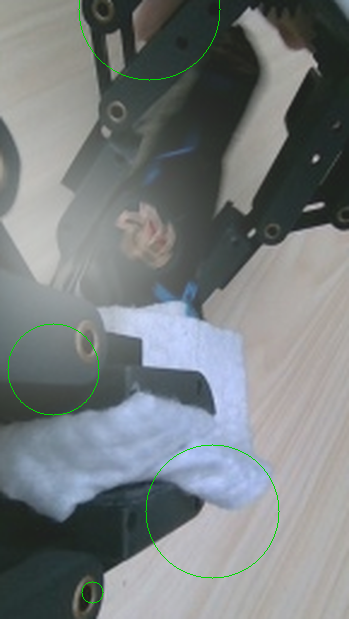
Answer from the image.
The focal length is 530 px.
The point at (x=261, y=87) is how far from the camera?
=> About 32.6 cm.
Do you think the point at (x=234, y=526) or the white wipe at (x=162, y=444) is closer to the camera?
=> The closer one is the white wipe at (x=162, y=444).
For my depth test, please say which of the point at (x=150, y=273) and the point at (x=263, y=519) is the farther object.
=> The point at (x=263, y=519) is further away.
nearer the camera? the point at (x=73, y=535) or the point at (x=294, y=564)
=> The point at (x=73, y=535), it seems.
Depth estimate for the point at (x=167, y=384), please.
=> Roughly 8.3 cm from the viewpoint.
